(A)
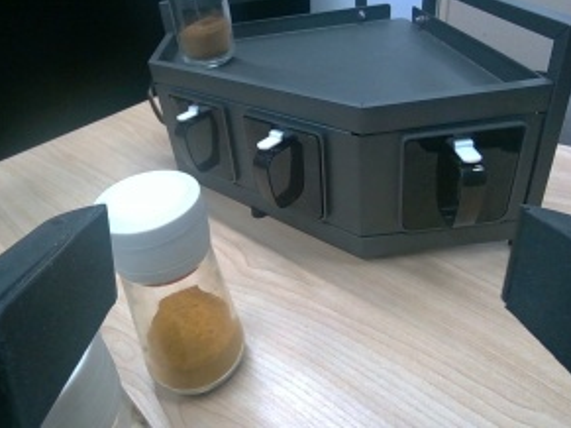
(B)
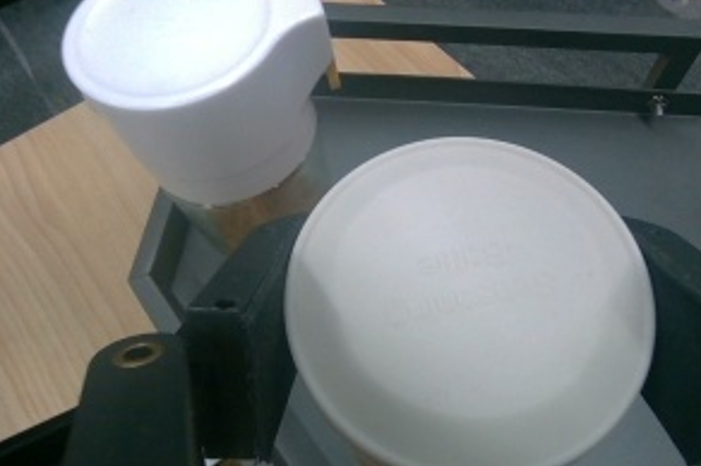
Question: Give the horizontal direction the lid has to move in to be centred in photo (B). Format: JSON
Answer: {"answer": "left"}

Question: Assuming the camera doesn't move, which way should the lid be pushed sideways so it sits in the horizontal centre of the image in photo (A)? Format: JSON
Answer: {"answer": "right"}

